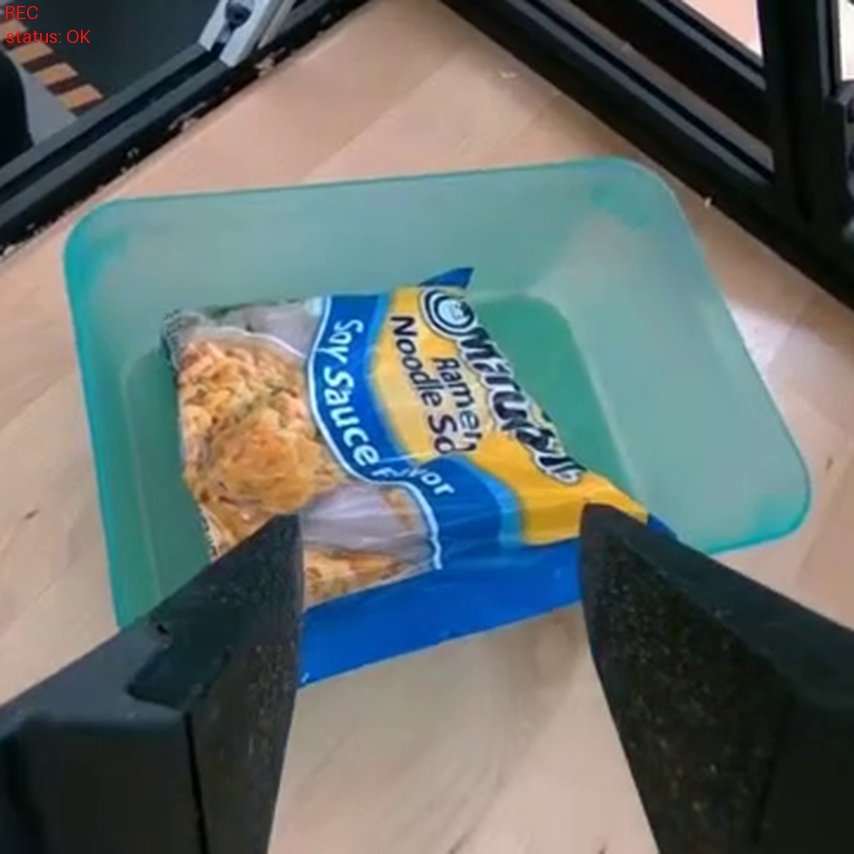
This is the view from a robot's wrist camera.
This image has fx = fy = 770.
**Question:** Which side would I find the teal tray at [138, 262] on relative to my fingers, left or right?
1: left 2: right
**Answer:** 1: left

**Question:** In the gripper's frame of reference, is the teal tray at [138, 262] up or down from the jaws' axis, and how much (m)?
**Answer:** up 0.017 m

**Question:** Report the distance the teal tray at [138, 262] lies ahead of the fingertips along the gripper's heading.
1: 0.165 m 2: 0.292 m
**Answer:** 1: 0.165 m

